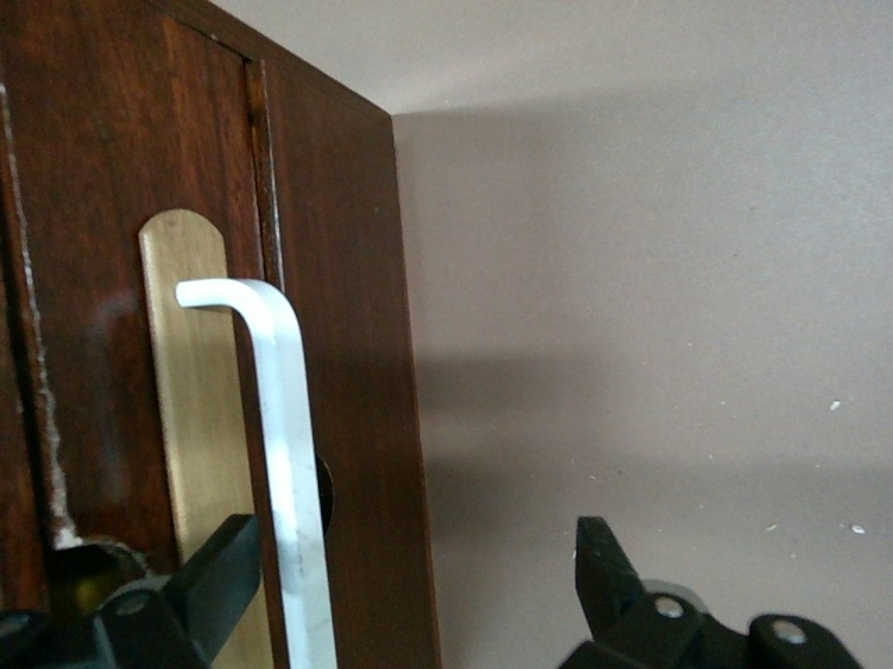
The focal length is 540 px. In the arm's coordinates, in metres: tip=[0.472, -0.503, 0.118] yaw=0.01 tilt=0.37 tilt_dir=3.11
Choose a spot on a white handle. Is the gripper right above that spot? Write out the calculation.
White handle: at (268, 314)
Where the gripper would land: (519, 440)
Gap right in the image ≈ -0.026 m
Gap up in the image ≈ 0.072 m
Image right, in the arm's axes = (cos(yaw), sin(yaw)) = (cos(0.01), sin(0.01)) = (1.000, 0.010)
Image up, in the arm's axes = (-sin(yaw), cos(yaw)) = (-0.010, 1.000)
Move = gap right · image right + gap up · image up = -0.026 · (1.000, 0.010) + 0.072 · (-0.010, 1.000) = (-0.027, 0.072) m
Target = tip + move = (0.472, -0.503) + (-0.027, 0.072) = (0.445, -0.431) m
Distance to move = √((-0.027)² + 0.072²) = 0.077 m
Lined up (within 0.02 m)? 0.077 ≥ 0.02, so no
